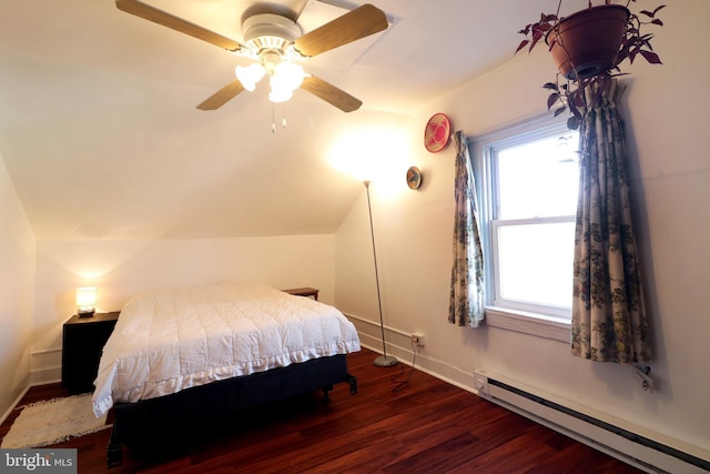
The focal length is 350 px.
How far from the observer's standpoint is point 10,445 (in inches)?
86.4

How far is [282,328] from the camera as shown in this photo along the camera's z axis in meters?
2.43

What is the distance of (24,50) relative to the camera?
205cm

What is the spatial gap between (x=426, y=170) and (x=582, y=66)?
2.16m

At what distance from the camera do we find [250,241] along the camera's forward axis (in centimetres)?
441

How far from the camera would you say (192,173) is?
3.31 meters

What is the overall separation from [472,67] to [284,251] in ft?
10.1

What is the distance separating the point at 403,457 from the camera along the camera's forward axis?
6.75ft

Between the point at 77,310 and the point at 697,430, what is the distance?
4.70 meters

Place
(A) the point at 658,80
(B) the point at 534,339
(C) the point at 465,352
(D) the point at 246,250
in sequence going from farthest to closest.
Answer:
(D) the point at 246,250, (C) the point at 465,352, (B) the point at 534,339, (A) the point at 658,80

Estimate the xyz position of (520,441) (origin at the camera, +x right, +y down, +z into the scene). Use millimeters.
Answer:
(1018, 1253, 2170)

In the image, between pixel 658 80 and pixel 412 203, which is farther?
pixel 412 203

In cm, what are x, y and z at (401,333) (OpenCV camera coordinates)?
(47, 99, 363)

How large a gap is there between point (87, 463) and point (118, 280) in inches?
81.0

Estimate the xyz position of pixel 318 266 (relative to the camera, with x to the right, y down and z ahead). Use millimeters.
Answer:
(-495, 411, 4855)

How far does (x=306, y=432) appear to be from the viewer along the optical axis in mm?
2338

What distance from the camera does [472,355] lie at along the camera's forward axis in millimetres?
2873

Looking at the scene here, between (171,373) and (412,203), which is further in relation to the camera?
(412,203)

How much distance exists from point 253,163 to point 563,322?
114 inches

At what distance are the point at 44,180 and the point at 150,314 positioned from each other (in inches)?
57.1

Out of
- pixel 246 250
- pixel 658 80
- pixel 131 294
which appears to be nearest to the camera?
pixel 658 80

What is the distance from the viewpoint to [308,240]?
480cm

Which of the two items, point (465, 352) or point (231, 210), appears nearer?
point (465, 352)
